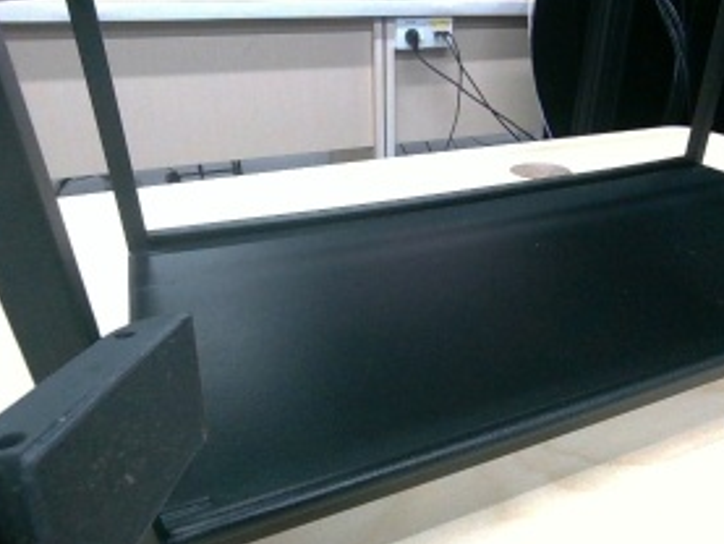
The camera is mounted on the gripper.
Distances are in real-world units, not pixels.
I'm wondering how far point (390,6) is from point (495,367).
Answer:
roughly 123.5 cm
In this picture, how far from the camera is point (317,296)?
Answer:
roughly 32.8 cm
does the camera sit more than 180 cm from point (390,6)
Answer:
no
